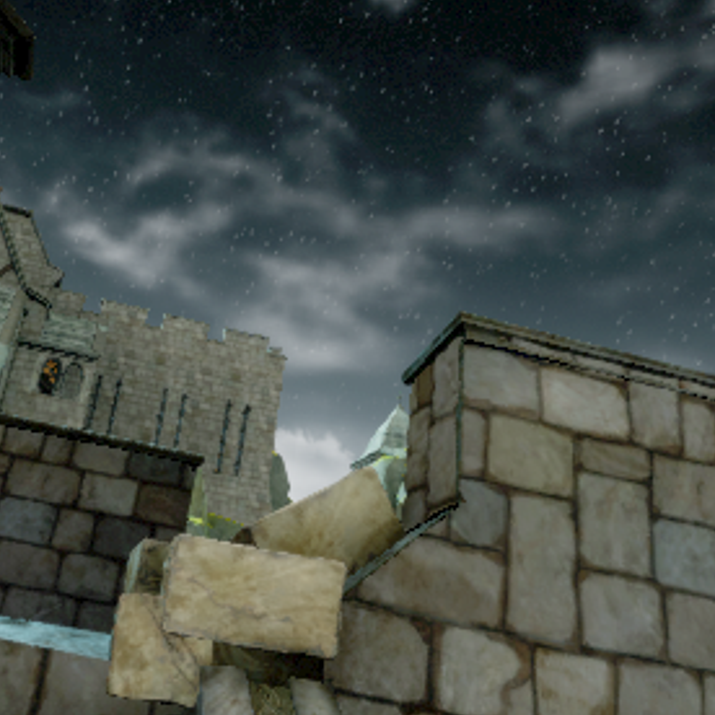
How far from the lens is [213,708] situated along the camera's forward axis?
3.00 m

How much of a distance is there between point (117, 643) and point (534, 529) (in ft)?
6.25

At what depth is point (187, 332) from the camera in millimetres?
41372

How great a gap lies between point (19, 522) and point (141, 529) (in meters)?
0.96

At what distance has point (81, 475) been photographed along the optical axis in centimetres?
659

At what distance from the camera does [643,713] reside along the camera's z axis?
388 centimetres

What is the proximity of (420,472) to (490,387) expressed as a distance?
57 centimetres

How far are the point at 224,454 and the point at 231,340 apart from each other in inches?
233

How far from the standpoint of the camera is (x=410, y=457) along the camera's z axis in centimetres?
448

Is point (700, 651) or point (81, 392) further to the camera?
point (81, 392)

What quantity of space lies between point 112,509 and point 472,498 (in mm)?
3743

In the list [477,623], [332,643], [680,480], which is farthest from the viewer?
[680,480]

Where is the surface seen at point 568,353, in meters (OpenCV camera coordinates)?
(1.02, -0.04, 4.35)

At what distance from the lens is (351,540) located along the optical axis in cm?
377

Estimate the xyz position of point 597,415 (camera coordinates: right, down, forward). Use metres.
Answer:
(1.13, 0.26, 4.29)

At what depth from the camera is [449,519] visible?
3.83 meters

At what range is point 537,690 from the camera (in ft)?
12.2

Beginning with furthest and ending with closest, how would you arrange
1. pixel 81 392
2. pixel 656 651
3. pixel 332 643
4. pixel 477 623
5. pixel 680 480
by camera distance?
1. pixel 81 392
2. pixel 680 480
3. pixel 656 651
4. pixel 477 623
5. pixel 332 643

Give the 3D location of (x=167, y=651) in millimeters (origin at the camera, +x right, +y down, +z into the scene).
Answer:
(-742, 1105, 3173)

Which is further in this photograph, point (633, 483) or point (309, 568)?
point (633, 483)

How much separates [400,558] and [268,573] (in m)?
0.61

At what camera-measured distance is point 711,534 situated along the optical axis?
433 centimetres

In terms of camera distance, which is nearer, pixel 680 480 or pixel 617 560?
pixel 617 560
